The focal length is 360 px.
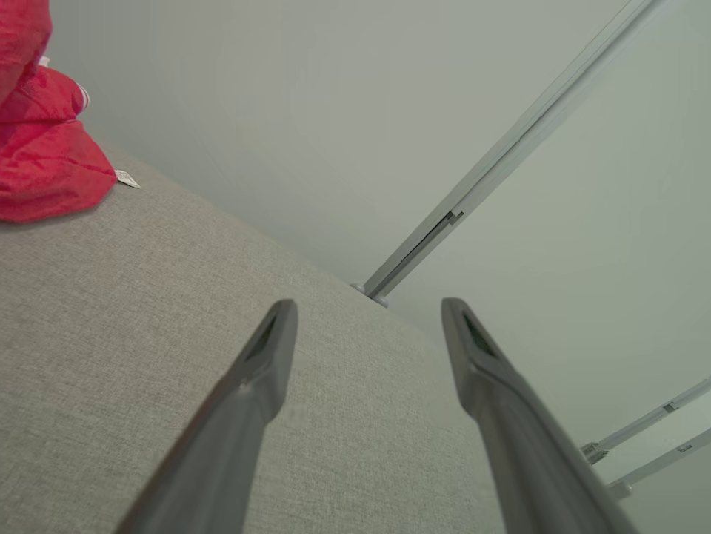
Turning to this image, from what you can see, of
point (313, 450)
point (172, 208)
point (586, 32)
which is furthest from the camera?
point (586, 32)

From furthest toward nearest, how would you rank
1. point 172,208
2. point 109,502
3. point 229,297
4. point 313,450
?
point 172,208 > point 229,297 > point 313,450 > point 109,502

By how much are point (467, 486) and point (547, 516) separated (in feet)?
1.053

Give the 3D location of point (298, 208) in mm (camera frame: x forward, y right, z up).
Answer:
(716, -108, 113)

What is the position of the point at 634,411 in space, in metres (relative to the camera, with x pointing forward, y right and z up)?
(1.087, 0.905, -0.470)

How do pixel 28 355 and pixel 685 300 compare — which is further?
pixel 685 300

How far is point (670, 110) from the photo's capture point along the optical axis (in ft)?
2.091

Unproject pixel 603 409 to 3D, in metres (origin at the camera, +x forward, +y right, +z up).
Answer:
(1.076, 0.789, -0.453)

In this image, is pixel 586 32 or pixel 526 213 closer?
pixel 586 32

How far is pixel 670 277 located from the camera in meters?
0.826

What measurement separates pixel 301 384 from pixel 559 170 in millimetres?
669

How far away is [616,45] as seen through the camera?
0.584m

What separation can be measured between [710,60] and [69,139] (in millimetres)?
933

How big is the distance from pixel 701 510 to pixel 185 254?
1.342 m

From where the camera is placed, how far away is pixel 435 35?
0.577 meters

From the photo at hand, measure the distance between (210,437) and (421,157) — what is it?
26.38 inches

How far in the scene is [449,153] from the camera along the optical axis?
0.674 metres

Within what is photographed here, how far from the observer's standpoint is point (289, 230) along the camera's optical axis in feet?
2.428

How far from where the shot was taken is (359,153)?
0.669 metres

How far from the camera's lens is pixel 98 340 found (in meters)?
0.211

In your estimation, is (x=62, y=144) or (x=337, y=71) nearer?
(x=62, y=144)

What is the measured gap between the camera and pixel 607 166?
69.2 cm

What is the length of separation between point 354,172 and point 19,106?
1.645ft
